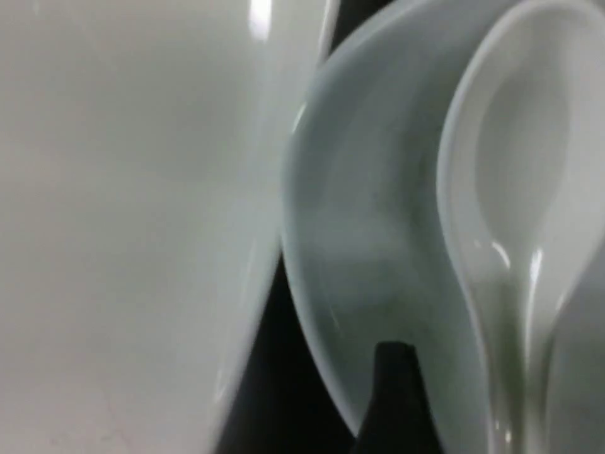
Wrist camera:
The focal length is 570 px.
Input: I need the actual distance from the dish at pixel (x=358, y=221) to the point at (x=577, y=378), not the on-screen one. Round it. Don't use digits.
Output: Seven centimetres.
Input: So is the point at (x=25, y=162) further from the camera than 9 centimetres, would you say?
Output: Yes.
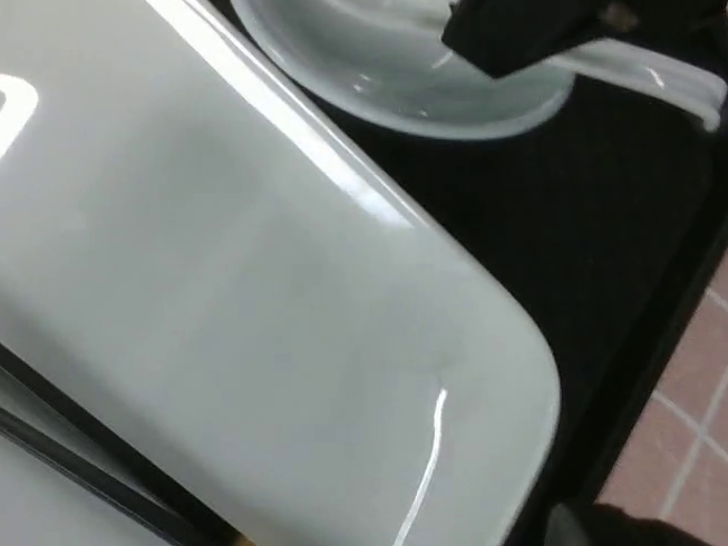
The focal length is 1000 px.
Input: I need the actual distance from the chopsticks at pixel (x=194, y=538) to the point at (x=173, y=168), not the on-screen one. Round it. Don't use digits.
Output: Eleven centimetres.
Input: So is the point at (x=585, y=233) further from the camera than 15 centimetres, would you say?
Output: Yes.
